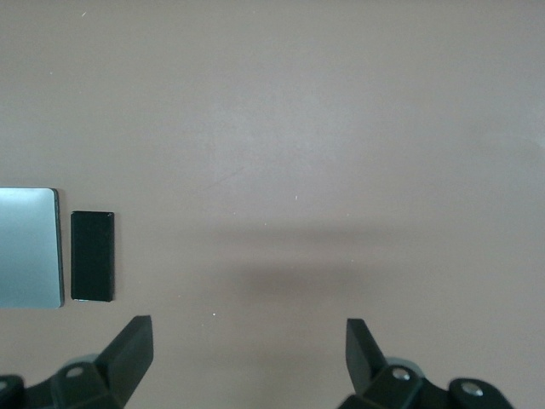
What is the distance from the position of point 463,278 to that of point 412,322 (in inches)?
4.56

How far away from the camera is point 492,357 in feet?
1.874

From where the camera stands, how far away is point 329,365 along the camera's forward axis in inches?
22.83

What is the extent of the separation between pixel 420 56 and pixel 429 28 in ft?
0.152

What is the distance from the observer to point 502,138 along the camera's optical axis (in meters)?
0.541

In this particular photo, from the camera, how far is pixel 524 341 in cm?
56.8

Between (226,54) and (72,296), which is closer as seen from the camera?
(226,54)

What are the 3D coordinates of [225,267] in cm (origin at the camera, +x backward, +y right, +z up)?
(-57.1, -8.6, -10.8)

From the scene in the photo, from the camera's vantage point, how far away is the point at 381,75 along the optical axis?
53.7cm

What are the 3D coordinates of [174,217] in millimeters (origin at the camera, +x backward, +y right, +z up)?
(-566, -173, -20)

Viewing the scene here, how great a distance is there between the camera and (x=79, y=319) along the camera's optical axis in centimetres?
58.6

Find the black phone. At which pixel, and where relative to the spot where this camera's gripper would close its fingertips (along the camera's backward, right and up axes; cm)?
(92, 255), offset (-40.5, -30.6, -2.6)

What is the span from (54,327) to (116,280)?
0.483 ft

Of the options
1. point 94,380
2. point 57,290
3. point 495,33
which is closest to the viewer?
point 94,380

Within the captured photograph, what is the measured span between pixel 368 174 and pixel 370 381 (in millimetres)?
469

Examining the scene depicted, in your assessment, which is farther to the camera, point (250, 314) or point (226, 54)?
point (250, 314)

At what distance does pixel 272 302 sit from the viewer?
1.882 ft

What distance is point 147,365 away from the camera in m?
0.147
